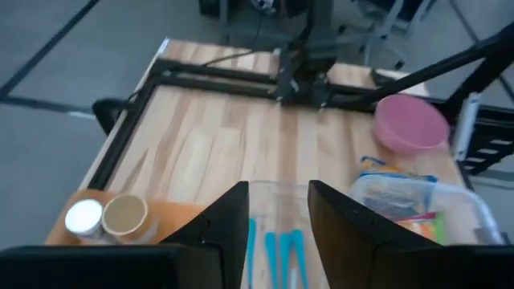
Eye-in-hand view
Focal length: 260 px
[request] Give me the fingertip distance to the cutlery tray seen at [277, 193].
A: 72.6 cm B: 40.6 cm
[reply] B
